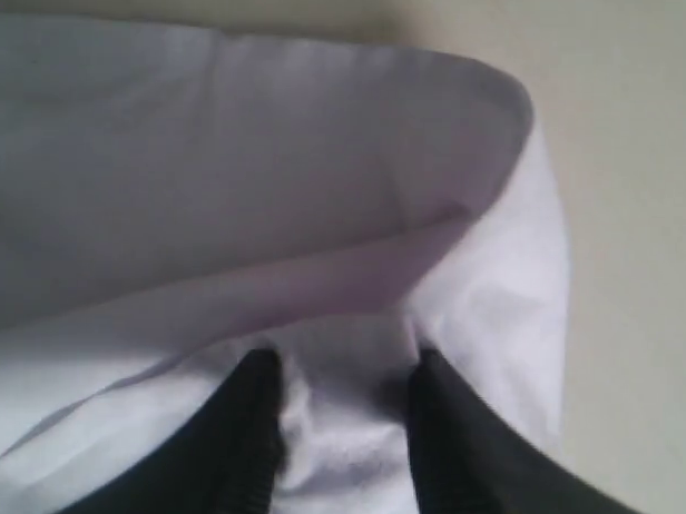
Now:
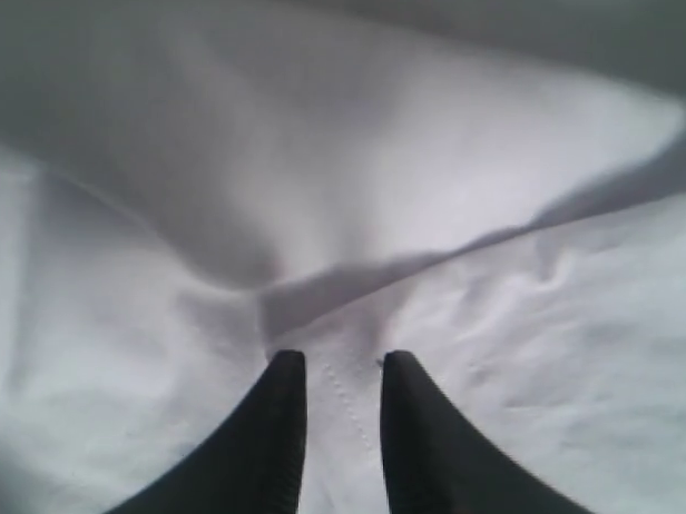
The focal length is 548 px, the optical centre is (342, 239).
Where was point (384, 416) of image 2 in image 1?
on the gripper
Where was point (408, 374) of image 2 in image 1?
on the gripper
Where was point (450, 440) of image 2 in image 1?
on the gripper
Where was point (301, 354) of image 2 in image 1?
on the gripper
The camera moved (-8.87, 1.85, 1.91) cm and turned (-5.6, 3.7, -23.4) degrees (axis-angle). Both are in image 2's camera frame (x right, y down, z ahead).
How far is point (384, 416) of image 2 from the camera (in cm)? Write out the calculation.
In image 1: it moves with the camera, so can't triangulate
Estimated depth: about 11.0 cm
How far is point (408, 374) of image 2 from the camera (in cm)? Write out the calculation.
In image 1: it moves with the camera, so can't triangulate
Estimated depth: about 10.4 cm
